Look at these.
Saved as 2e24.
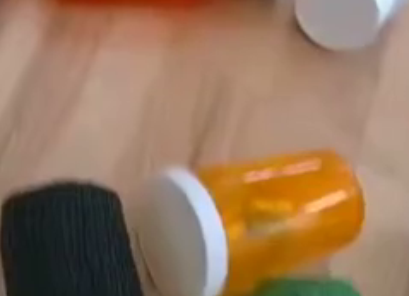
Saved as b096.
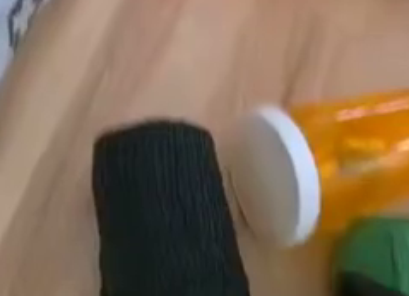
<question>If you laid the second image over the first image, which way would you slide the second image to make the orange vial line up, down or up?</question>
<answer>down</answer>
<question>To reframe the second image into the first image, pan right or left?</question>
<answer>right</answer>
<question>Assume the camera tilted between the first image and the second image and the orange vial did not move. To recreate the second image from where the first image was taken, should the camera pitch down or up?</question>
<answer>down</answer>
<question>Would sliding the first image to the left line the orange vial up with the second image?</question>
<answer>no</answer>
